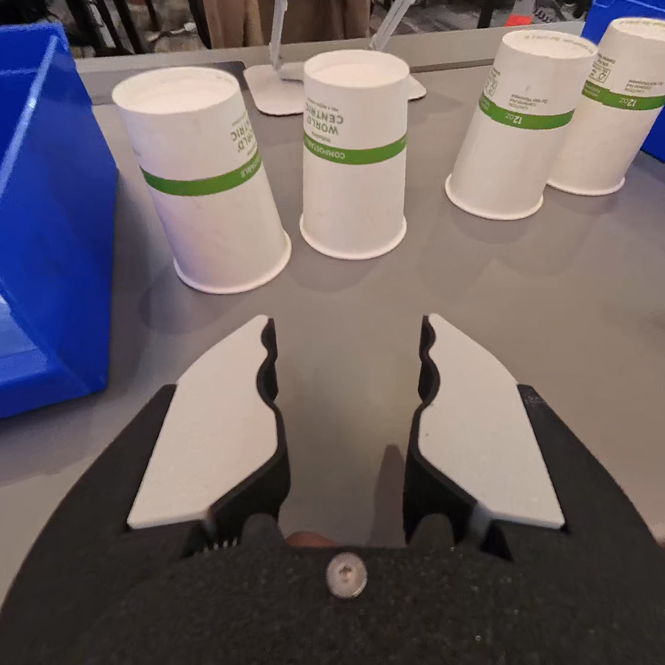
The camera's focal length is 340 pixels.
Out of the grey table at (557,331) and the surface at (150,25), the one further from the camera is the surface at (150,25).
Out of the surface at (251,436) and the surface at (586,188), the one further from the camera is the surface at (586,188).
Out of the surface at (301,413) and the surface at (165,513), the one further from the camera is the surface at (301,413).
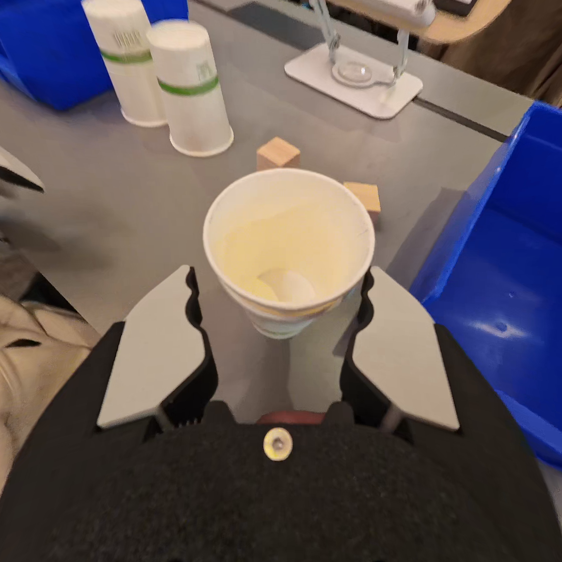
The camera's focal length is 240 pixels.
Out of the surface at (110,373) and the blue bin at (501,273), the one further from the camera is the blue bin at (501,273).
Out of the surface at (439,63) and the surface at (506,225), the one further from the camera is the surface at (439,63).
Out of the surface at (304,154) and the surface at (142,386), the one further from the camera is the surface at (304,154).
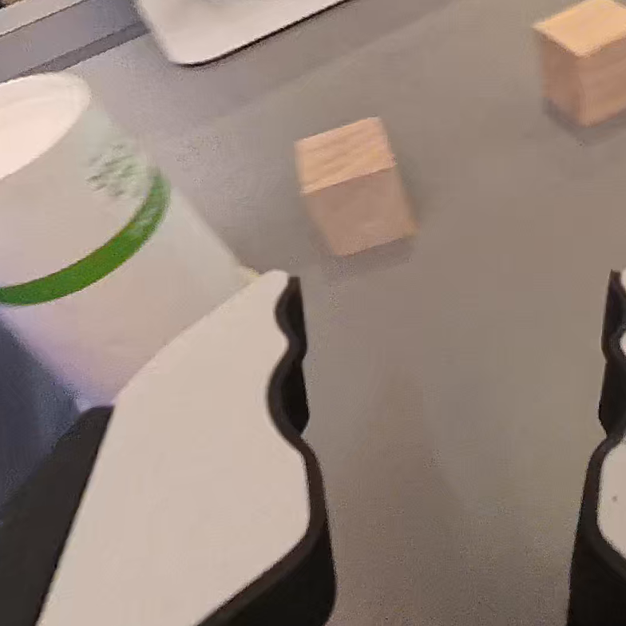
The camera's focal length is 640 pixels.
Out of the surface at (326,125) and the surface at (291,9), the one further from the camera is the surface at (291,9).
Out of the surface at (239,366) and the surface at (17,578), the one further from the camera is the surface at (239,366).
